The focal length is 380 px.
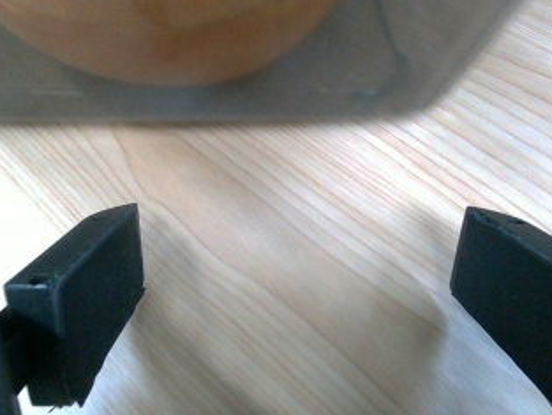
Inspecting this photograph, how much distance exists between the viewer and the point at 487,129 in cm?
13.7

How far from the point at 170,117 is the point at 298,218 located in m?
0.06

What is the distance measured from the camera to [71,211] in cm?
11.0

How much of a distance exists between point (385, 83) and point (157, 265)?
10.3cm

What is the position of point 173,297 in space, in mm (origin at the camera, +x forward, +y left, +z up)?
(101, 27, -24)

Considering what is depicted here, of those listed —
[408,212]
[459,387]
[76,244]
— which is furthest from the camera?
[408,212]

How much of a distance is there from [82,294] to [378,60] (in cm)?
13.3

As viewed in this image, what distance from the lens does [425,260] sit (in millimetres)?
112

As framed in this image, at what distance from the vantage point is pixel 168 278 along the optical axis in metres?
0.10

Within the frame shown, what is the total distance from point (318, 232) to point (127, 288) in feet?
0.18

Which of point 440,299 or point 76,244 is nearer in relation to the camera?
point 76,244

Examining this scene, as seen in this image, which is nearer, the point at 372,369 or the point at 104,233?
the point at 104,233

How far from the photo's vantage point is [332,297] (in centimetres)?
10.5

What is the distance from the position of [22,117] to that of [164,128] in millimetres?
48

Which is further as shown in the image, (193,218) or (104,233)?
(193,218)

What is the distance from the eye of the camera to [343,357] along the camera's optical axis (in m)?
0.10

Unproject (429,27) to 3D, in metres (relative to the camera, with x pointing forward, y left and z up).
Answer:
(0.161, -0.063, 0.074)

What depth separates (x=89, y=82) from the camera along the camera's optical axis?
0.438ft

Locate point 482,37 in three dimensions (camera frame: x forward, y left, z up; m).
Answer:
(0.160, -0.084, 0.069)

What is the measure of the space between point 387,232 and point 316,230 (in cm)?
2.1

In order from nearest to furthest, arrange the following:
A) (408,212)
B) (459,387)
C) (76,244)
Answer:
(76,244), (459,387), (408,212)

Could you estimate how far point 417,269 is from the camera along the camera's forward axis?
11.0 cm

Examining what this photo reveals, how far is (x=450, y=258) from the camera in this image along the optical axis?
0.11 metres
